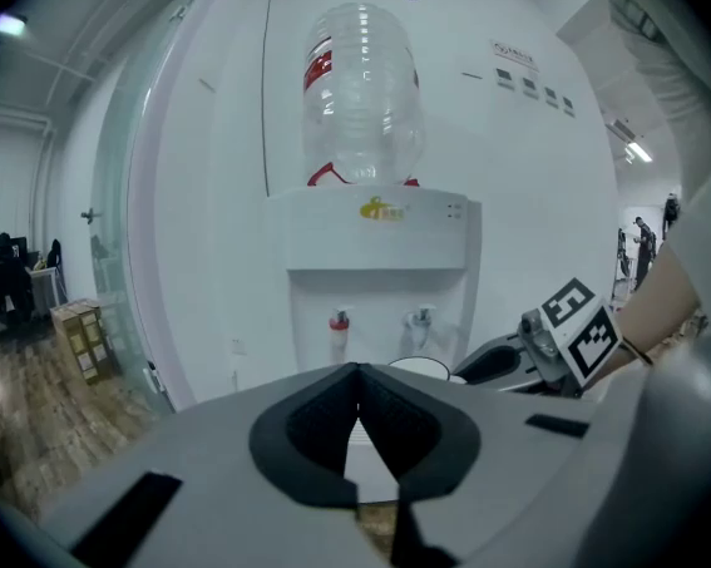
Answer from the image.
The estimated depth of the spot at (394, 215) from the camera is 21.9 centimeters.
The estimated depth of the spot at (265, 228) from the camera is 55.4 centimeters.
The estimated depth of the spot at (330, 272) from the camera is 25.9 centimeters.
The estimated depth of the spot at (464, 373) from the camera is 20.8 centimeters.
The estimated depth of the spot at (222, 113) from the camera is 44.9 centimeters.
